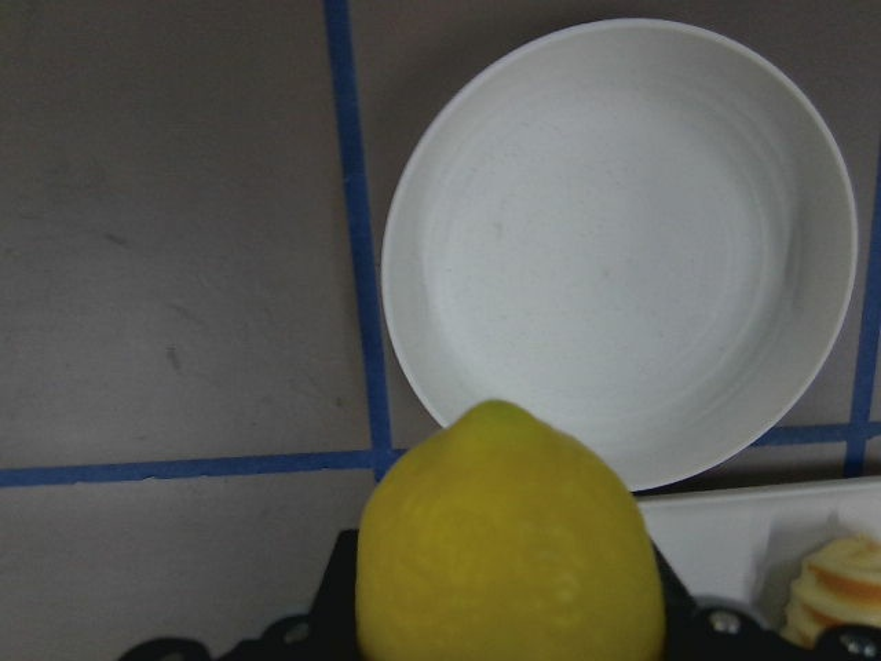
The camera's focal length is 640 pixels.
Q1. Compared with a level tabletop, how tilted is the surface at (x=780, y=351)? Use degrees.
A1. 48 deg

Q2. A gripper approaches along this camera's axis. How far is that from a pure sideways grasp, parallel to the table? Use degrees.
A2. 73 deg

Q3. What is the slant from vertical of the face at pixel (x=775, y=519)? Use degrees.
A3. 89 deg

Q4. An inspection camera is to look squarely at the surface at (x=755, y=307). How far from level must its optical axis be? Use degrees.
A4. 78 deg

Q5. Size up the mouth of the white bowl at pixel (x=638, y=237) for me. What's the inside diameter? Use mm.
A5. 190 mm

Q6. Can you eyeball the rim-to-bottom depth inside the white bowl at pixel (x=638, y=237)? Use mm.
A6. 24 mm

